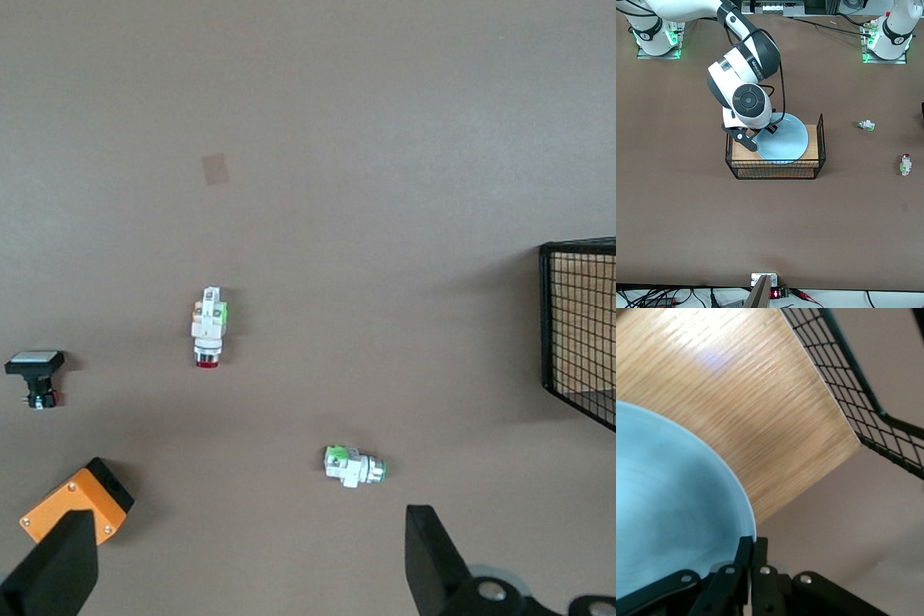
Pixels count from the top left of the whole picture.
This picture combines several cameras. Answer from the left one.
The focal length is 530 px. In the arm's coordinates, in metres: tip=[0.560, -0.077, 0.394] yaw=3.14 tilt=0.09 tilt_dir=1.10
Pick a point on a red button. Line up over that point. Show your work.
Red button: at (209, 328)
Spot straight below the gripper: (292, 316)
Offset right in the picture ≈ -0.084 m
Offset up in the picture ≈ -0.004 m
Picture right, in the arm's axes = (cos(yaw), sin(yaw)) = (cos(3.14), sin(3.14)) = (-1.000, 0.002)
Picture up, in the arm's axes = (-sin(yaw), cos(yaw)) = (-0.002, -1.000)
Move = offset right × picture right + offset up × picture up = -0.084 × (-1.000, 0.002) + (-0.004) × (-0.002, -1.000) = (0.084, 0.004) m
Target = tip + move = (0.560, -0.077) + (0.084, 0.004) = (0.644, -0.073) m
Length of the move = √(0.084² + 0.004²) = 0.084 m
Lined up to begin with (within 0.02 m)? 0.084 ≥ 0.02, so no
